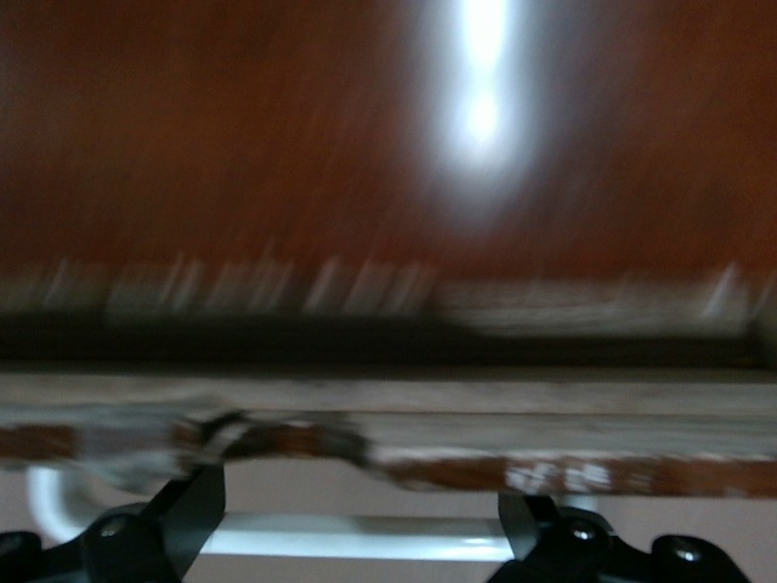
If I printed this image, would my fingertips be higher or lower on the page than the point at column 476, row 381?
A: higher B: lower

B

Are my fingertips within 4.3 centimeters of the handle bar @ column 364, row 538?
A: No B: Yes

B

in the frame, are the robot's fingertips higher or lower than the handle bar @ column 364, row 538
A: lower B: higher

B

